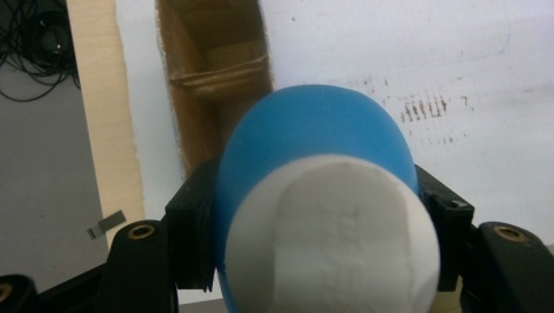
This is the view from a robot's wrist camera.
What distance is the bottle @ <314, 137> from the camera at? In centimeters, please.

7.6 cm.

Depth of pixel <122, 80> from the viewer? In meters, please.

0.466 m.

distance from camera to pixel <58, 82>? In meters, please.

1.142 m.

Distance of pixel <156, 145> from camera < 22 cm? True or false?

False.

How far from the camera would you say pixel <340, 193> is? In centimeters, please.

6.2 cm.

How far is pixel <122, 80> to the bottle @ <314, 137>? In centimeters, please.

48.8 cm.

